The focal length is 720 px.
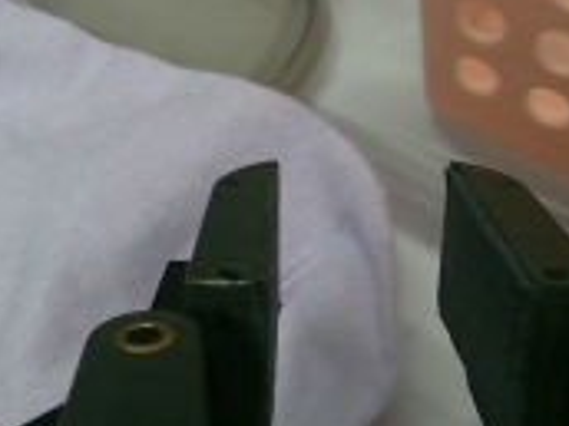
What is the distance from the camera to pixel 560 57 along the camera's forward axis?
0.12 metres

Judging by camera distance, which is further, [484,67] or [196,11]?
[196,11]

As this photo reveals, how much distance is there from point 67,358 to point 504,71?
8.9 cm

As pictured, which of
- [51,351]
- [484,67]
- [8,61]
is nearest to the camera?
[51,351]

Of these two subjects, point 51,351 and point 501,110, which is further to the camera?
point 501,110

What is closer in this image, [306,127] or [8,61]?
[306,127]

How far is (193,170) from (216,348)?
0.191 feet

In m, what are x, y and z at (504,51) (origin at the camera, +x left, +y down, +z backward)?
(-0.039, -0.029, -0.125)

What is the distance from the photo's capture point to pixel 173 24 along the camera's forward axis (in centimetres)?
18.5

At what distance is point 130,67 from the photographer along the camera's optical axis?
0.15 meters

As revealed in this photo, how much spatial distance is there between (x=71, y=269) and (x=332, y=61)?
0.09m

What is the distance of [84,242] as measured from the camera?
0.12m

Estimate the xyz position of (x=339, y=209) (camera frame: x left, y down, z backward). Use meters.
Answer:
(-0.009, -0.001, -0.113)

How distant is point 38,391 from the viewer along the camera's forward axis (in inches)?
4.29

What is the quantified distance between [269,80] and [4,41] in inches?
2.34

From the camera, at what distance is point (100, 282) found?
4.47 inches

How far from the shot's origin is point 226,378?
0.232 feet

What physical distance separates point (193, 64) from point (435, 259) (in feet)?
0.25

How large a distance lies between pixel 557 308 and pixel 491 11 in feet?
0.22

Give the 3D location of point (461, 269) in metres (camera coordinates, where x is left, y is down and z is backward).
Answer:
(-0.021, 0.007, -0.085)

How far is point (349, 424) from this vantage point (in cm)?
11.8

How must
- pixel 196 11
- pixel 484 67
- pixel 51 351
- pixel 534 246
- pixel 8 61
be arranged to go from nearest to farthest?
pixel 534 246 < pixel 51 351 < pixel 484 67 < pixel 8 61 < pixel 196 11

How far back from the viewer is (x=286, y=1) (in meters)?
0.18
